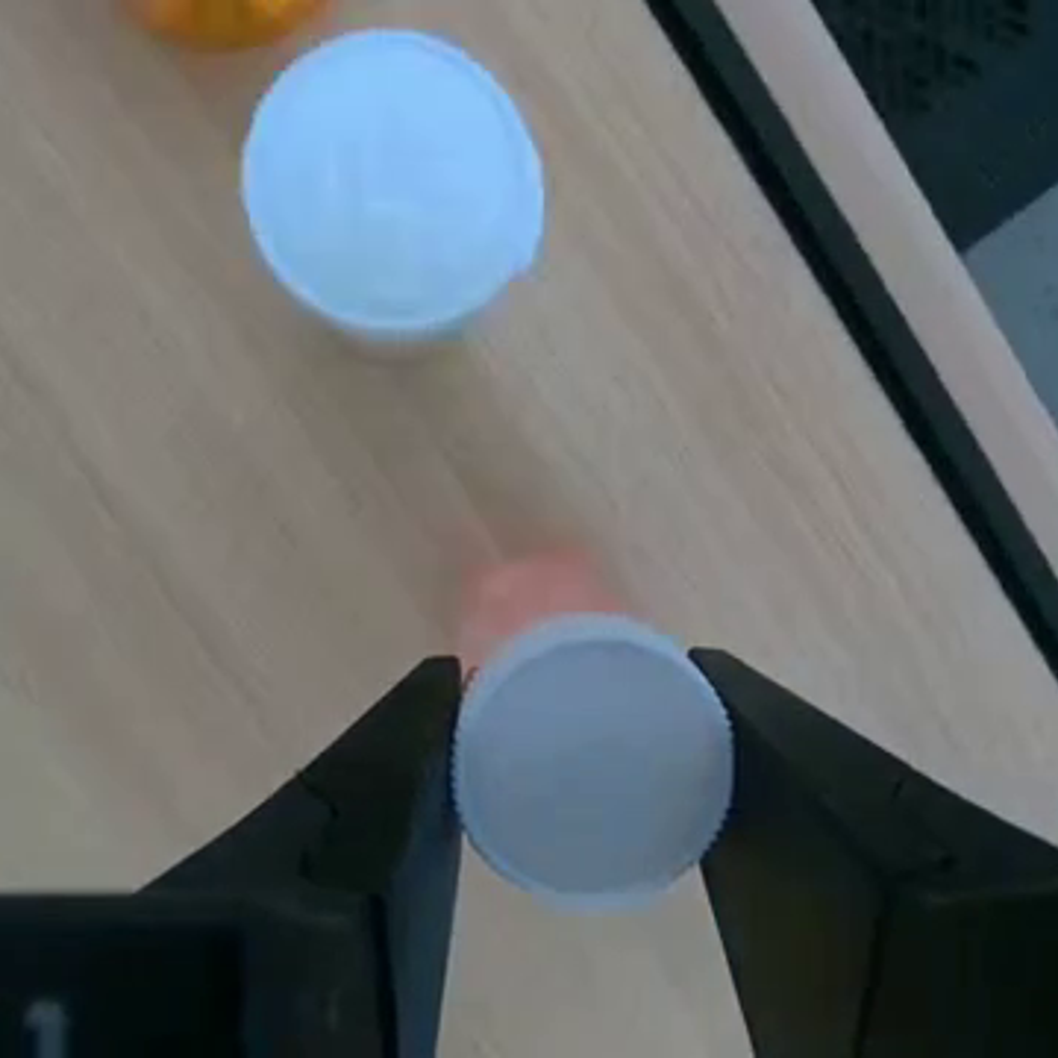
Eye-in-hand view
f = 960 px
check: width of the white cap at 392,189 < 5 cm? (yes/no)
yes

